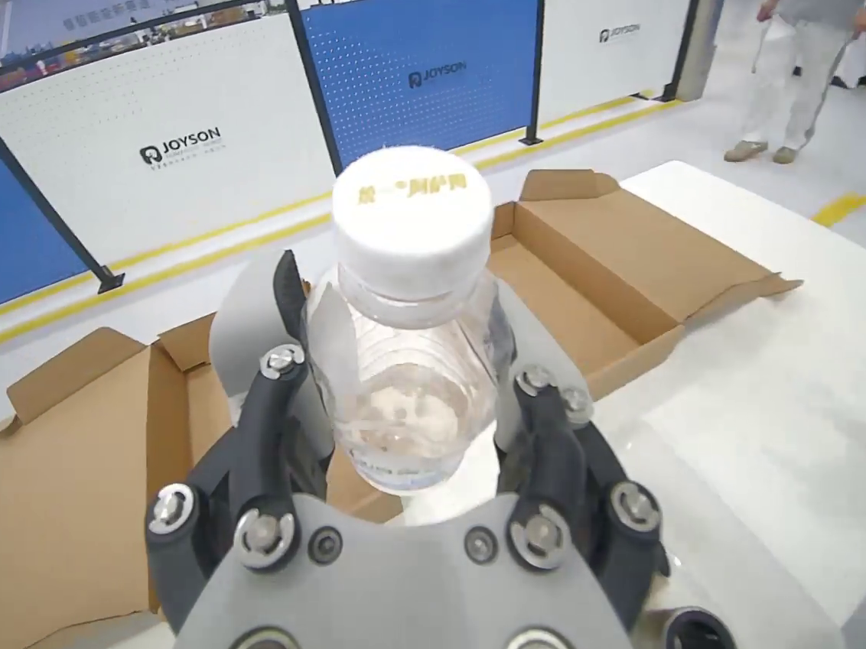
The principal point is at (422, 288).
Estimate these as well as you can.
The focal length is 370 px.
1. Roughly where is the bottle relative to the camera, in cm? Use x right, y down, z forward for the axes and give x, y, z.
-0.2, 1.3, 9.6
